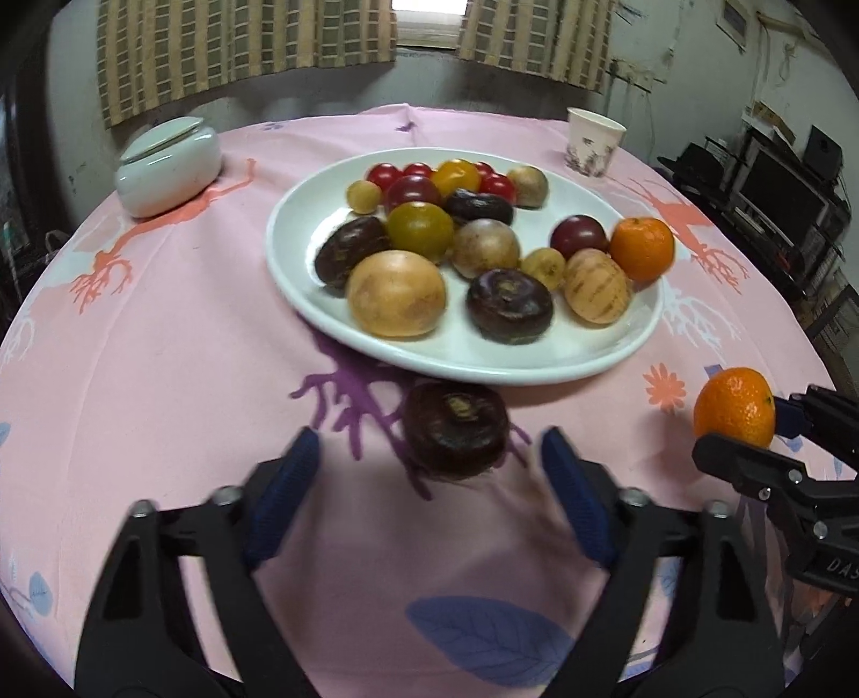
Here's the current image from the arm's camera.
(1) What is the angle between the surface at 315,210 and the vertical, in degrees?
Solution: 48°
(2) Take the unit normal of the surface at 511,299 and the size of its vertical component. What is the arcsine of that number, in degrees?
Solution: 86°
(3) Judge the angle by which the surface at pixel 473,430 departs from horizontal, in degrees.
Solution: 8°
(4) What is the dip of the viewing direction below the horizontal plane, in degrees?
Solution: 54°
